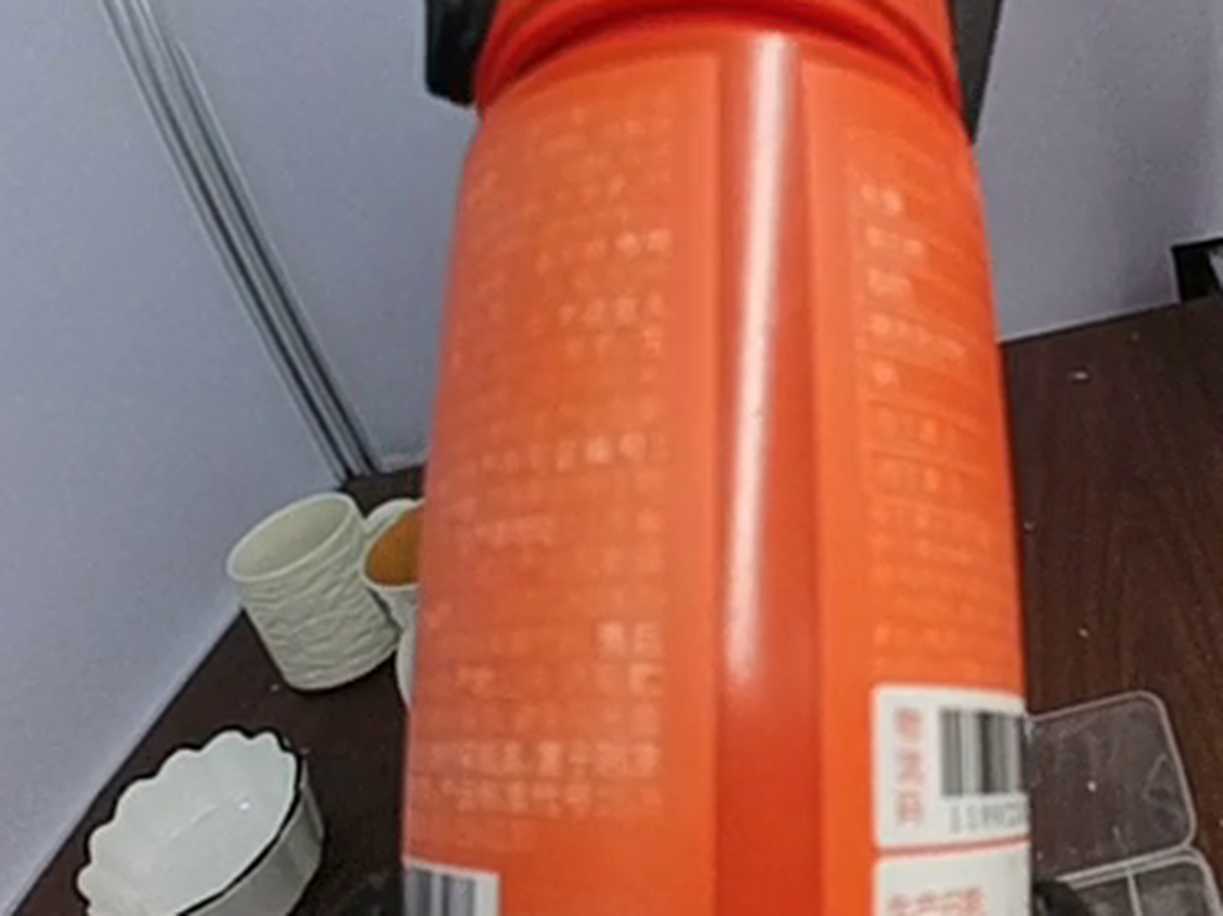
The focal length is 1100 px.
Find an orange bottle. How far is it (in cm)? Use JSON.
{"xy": [719, 790], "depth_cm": 6.6}
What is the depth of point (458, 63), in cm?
11.1
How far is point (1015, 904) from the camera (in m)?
0.07
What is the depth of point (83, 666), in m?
0.64
